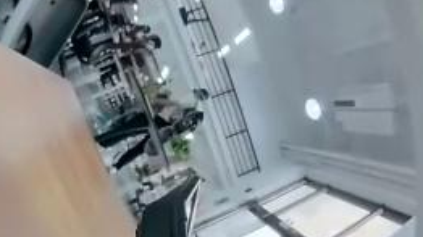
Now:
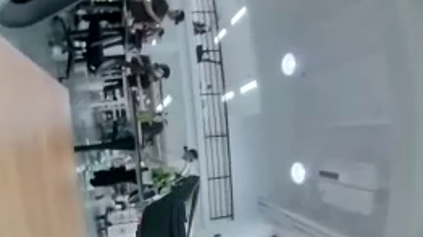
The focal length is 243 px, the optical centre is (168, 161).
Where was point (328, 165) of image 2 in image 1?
[342, 94]
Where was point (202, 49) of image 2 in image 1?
[185, 10]
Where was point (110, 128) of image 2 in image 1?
[117, 113]
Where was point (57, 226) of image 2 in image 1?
[101, 211]
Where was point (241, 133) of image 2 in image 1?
[246, 84]
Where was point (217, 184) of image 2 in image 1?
[236, 140]
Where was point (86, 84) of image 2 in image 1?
[82, 78]
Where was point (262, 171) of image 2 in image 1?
[277, 117]
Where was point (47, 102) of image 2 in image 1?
[57, 100]
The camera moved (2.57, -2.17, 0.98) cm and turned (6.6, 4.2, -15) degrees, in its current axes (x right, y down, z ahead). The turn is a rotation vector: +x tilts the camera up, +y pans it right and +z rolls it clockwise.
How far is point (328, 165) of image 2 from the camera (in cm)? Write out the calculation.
Same point in image 1: (342, 94)
Lens distortion: too large to triangulate
Estimated depth ≈ 491.2 cm
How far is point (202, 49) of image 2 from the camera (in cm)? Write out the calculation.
Same point in image 1: (185, 10)
Lens distortion: too large to triangulate
Estimated depth ≈ 632.0 cm
